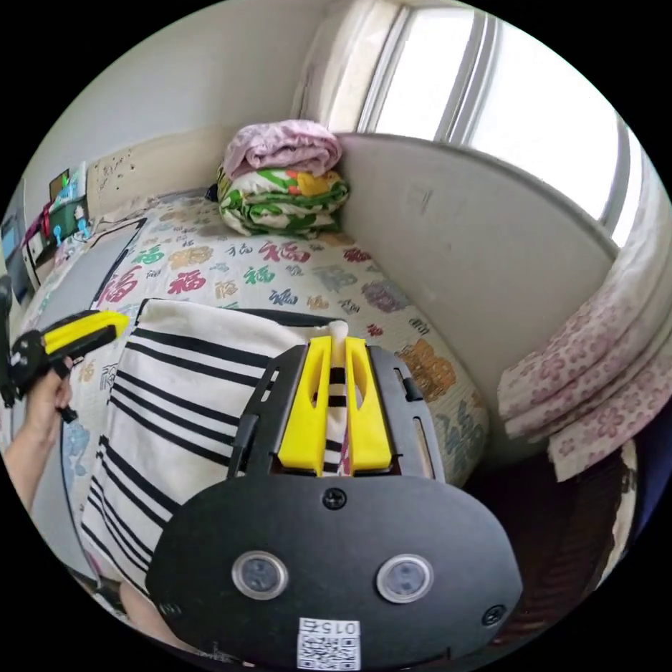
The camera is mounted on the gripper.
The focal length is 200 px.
Q: Guess how far the spot at 325,198 is from the lens. Answer in a sentence.
A: In this image, the depth of the spot at 325,198 is roughly 104.0cm.
Q: Any idea how far the spot at 443,221 is from the spot at 252,202? Answer in a sentence.
A: Measured in 3D, the distance from the spot at 443,221 to the spot at 252,202 is 94.6cm.
Q: Which one's nearer, the spot at 200,199 or the spot at 479,199? Answer in a sentence.
A: Comparing how far the spot at 200,199 and the spot at 479,199 are from the camera, the nearer is the spot at 479,199.
Q: What's the z-distance of the spot at 342,172 from the camera? Answer in a sentence.
A: From where the picture was taken, the spot at 342,172 is about 104.1cm away.
